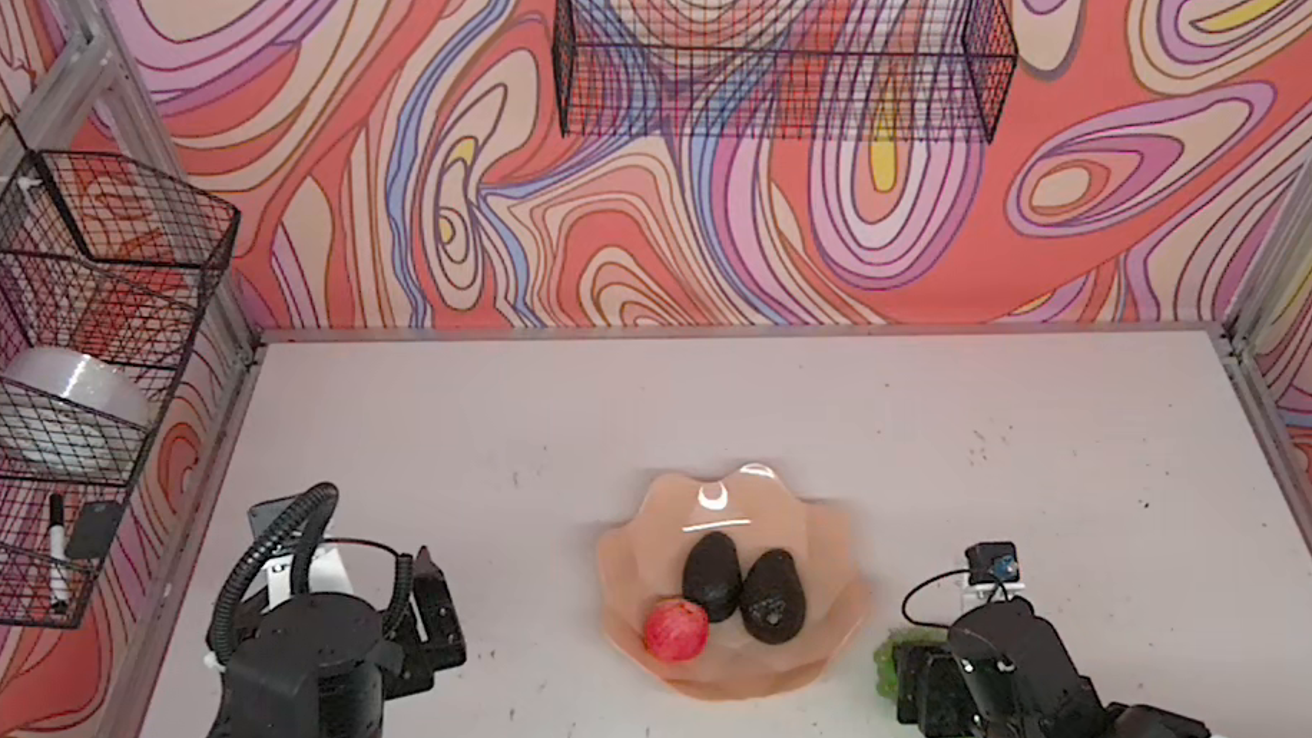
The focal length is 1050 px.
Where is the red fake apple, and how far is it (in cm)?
(675, 629), 91.7 cm
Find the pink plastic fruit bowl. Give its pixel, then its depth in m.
(741, 582), 0.975 m
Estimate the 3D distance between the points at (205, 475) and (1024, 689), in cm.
90.7
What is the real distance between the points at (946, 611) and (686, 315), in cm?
48.4
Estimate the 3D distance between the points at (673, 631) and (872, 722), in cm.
19.6
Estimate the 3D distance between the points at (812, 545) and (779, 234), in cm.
37.5
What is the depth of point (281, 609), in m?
0.518
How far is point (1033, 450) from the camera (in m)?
1.129
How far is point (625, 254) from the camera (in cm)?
120.6
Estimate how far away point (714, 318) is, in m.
1.276
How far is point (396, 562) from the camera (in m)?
0.583
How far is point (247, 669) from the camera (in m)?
0.485
